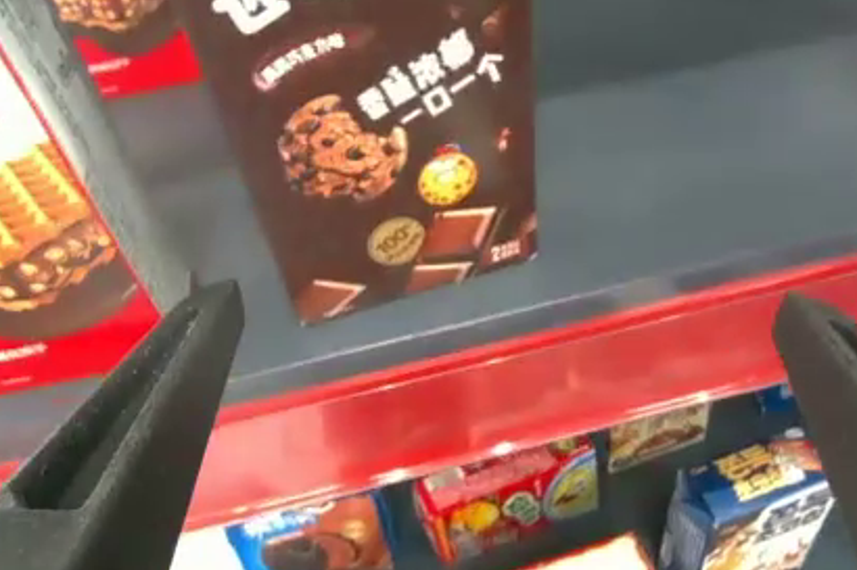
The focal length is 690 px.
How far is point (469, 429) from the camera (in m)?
0.23
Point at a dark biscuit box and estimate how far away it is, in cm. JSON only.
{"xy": [366, 59], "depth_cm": 16.4}
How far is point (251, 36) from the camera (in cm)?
15.5
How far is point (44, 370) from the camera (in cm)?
22.2
